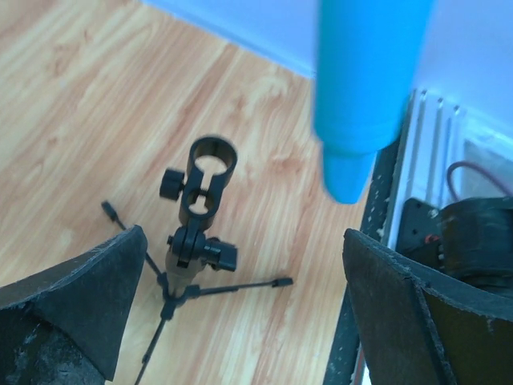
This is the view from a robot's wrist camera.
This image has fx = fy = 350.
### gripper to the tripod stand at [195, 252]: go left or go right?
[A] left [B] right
[A]

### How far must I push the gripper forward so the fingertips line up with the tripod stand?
0.3 inches.

